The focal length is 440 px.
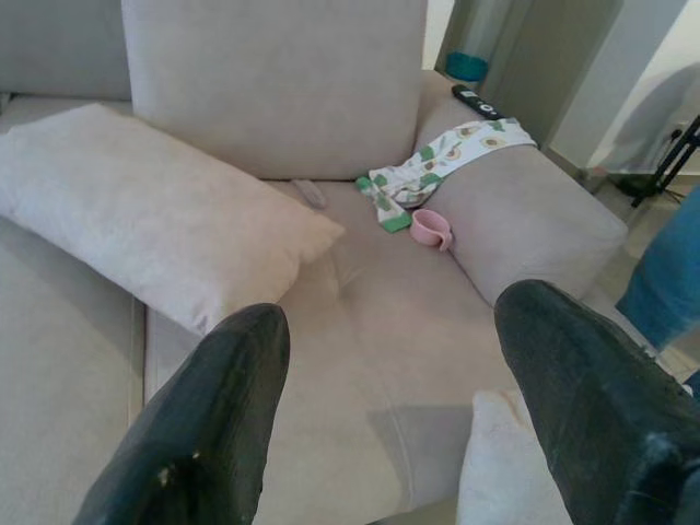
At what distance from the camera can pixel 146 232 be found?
0.560m

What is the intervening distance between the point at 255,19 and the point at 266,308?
85.9 centimetres

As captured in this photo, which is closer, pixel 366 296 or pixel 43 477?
pixel 43 477

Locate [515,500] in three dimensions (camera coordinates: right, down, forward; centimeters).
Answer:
(18.6, 26.2, 48.9)

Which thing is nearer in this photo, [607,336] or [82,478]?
[607,336]

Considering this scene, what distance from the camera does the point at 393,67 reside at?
36.57 inches

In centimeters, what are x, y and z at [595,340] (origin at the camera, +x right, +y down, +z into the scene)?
(4.1, 1.3, 7.4)

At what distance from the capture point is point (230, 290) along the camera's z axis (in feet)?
1.726

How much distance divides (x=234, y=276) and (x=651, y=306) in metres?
0.992

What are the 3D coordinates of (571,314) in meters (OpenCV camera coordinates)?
(0.042, 0.009, 0.083)

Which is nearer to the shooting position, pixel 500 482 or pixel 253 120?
pixel 500 482

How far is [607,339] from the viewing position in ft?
0.241

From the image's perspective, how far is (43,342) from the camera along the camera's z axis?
553mm

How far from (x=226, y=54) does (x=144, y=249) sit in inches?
17.79

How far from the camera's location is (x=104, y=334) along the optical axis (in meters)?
0.586

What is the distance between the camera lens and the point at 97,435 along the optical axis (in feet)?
1.651

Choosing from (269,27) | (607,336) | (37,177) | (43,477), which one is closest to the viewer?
(607,336)

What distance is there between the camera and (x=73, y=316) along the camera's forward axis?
0.587 metres

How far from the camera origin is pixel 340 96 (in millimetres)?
910

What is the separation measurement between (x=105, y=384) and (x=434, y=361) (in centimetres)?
45.3

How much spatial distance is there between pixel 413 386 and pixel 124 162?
529 millimetres

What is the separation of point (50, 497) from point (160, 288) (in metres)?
0.241

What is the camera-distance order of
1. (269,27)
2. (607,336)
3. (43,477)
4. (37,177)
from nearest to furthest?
1. (607,336)
2. (43,477)
3. (37,177)
4. (269,27)
